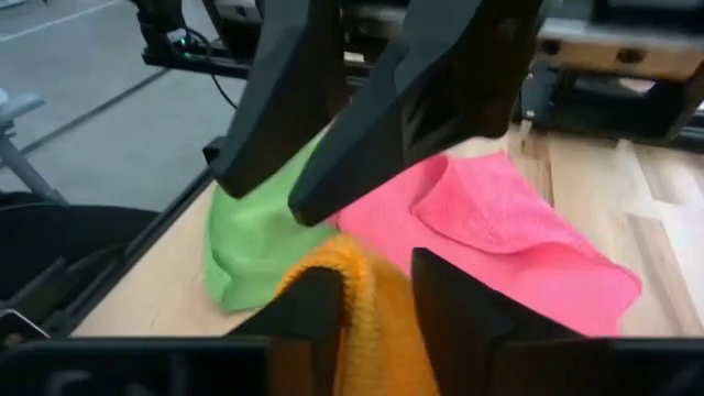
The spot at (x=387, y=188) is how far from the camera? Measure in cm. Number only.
29.0
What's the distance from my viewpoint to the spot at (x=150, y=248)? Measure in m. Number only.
0.312
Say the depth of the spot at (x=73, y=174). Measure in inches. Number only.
63.3
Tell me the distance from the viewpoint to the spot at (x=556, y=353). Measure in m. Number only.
0.049
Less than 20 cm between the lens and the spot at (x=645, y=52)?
Yes
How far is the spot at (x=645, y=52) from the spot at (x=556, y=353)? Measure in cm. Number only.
9.8
